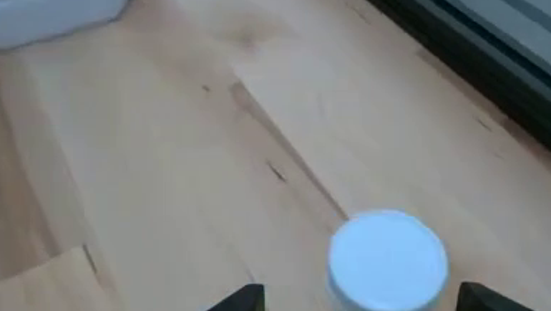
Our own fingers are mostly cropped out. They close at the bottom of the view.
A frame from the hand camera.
how much sideways and how much vertical for the gripper to target the bottle located at [388, 257]
I need it in mm. A rough figure will do. Reply in plain English.
Translate 5 mm right and 14 mm up.

